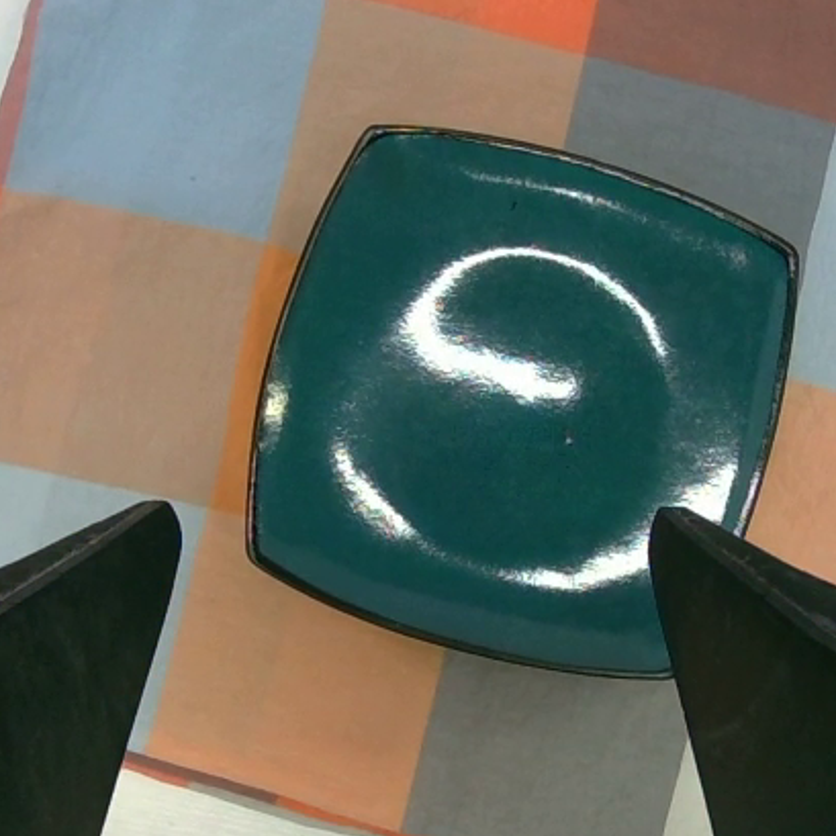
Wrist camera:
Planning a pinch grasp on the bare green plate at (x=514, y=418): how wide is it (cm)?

18.6 centimeters.

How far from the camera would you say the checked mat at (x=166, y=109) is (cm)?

30.5 centimeters.

